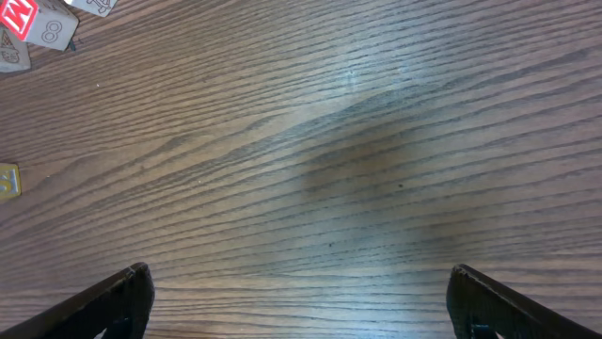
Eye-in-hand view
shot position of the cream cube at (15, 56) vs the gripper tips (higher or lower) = Higher.
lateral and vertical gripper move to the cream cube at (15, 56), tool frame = 0.241 m to the left; 0.051 m up.
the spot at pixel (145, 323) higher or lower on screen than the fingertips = Lower.
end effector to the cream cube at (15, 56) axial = 0.199 m.
